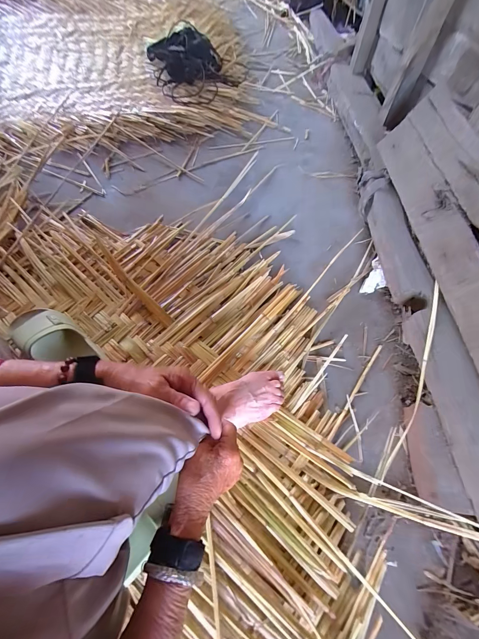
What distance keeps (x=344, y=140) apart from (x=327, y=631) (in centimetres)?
115.0

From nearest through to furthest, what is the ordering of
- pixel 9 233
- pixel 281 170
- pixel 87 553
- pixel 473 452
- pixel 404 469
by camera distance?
pixel 87 553
pixel 473 452
pixel 404 469
pixel 9 233
pixel 281 170

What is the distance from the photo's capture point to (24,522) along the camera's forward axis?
120 mm

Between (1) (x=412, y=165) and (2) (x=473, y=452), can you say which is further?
(1) (x=412, y=165)

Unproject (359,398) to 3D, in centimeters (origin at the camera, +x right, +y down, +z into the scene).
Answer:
(22.9, 15.2, 52.3)

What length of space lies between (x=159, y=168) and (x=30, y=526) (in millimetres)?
948

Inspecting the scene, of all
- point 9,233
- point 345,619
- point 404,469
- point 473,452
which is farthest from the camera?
point 9,233

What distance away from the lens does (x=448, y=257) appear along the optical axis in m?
0.494

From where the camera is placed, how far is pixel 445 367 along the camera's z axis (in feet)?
1.528

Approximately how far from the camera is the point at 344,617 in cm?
35.2

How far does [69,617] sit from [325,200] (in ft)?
2.881

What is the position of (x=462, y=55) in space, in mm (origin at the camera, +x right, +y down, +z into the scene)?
(457, -541, 565)

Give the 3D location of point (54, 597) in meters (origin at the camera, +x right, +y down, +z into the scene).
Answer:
(-0.112, 0.169, 0.164)

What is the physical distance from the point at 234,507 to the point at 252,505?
3.0cm

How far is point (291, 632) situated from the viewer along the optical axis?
1.148 ft

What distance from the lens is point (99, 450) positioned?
162 mm

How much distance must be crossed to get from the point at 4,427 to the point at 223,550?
402 millimetres

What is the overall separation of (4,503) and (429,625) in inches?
22.19

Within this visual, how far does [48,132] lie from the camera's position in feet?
2.879

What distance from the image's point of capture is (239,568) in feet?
1.272

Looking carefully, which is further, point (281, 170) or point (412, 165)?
point (281, 170)

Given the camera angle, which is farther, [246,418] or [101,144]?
[101,144]

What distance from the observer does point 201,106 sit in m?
0.962
